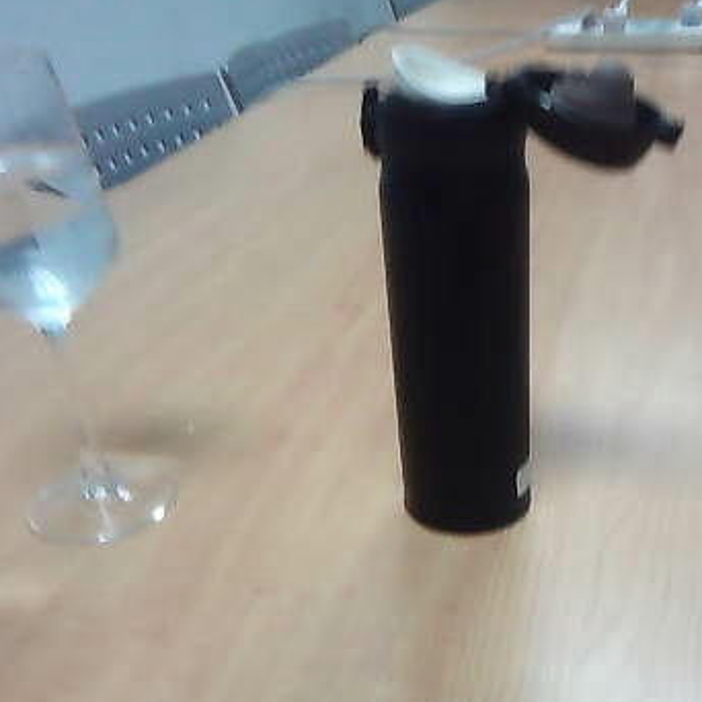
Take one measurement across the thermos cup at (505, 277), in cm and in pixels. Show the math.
Real size: about 21.0 cm
Edges: (481, 532), (527, 64)
Size in the image = sqrt((527 - 481)^2 + (532 - 64)^2) = 470 px
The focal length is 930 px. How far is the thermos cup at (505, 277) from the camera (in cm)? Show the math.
Depth = focal length * real size / size in the image = 930 * 21.0 / 470 = 41.6 cm
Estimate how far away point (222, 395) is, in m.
0.61
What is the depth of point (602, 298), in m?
0.71
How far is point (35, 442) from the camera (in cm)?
56.6
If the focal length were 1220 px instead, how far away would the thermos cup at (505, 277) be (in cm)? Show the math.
Depth = focal length * real size / size in the image = 1220 * 21.0 / 470 = 54.5 cm
